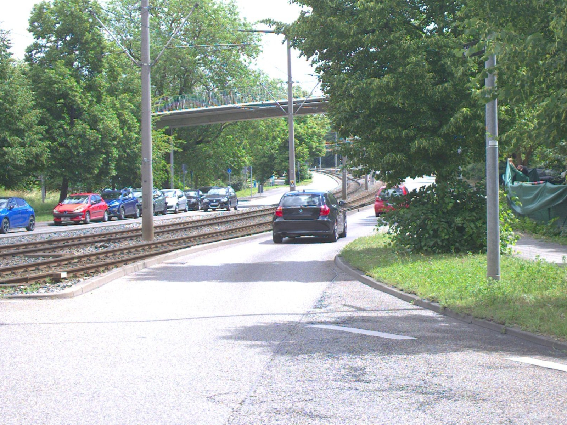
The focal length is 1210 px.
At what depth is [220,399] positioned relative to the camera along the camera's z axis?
8801 millimetres

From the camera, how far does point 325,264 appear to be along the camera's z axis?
24065mm

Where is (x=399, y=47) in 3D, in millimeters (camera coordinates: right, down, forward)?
(2039, -2873, 21267)

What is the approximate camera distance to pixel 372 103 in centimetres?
2179

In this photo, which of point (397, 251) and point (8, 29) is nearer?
point (397, 251)

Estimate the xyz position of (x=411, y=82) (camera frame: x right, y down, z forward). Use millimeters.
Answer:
(2237, -2251, 21195)

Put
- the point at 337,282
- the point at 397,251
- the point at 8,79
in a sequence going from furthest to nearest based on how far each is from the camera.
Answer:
the point at 8,79
the point at 397,251
the point at 337,282

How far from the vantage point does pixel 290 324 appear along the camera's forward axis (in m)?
13.5

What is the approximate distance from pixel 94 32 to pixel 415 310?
51.9m

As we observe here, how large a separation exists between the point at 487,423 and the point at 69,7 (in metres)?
58.8

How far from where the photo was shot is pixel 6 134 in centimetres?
5530

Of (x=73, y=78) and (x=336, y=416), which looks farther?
(x=73, y=78)

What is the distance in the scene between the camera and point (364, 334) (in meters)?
12.5

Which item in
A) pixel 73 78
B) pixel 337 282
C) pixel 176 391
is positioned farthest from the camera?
pixel 73 78

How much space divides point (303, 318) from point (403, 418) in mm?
6142

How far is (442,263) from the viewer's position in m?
20.1

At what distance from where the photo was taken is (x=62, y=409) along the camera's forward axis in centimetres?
847

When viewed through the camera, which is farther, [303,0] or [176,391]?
[303,0]

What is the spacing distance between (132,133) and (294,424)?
62138 millimetres

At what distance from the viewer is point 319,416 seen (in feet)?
26.8

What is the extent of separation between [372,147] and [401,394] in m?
13.5

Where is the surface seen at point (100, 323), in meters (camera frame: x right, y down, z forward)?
(-2.05, 1.24, 13.64)

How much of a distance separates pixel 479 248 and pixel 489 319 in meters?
8.52
